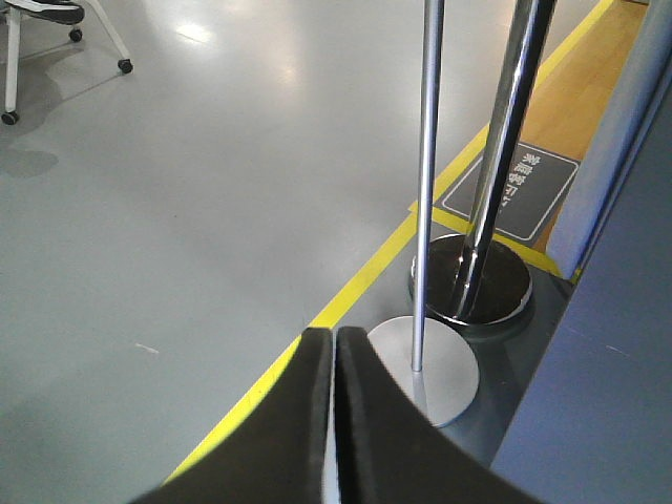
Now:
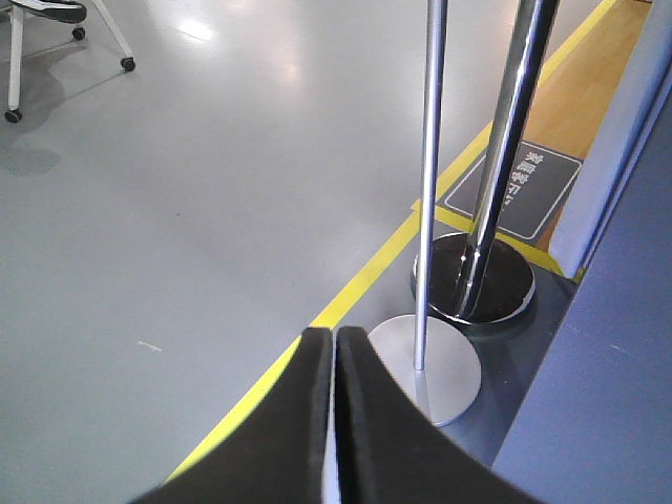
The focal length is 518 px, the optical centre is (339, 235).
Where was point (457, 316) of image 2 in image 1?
[454, 317]
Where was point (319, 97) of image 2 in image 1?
[317, 98]
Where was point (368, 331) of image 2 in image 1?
[367, 331]
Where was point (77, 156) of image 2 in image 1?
[74, 158]
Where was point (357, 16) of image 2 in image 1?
[354, 18]
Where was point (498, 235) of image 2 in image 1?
[495, 236]
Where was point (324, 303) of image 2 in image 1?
[323, 304]
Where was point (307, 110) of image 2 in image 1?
[304, 112]
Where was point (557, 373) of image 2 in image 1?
[554, 373]
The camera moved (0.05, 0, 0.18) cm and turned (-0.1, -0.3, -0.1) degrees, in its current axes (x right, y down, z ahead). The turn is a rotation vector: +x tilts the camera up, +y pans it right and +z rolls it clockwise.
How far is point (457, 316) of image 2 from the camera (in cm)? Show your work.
In image 1: (454, 317)
Lens distortion: small
With the camera's turn undone = (454, 317) rotated by (0.1, 0.3, 0.1) degrees = (457, 316)
Shift in x = 457 - 457 = 0 px, too small to triangulate
Estimated depth ≈ 123.8 cm
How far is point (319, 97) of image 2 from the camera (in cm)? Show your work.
In image 1: (317, 98)
Lens distortion: small
With the camera's turn undone = (317, 98) rotated by (0.1, 0.3, 0.1) degrees = (320, 97)
Shift in x = 320 - 319 = 1 px, too small to triangulate
Estimated depth ≈ 193.9 cm
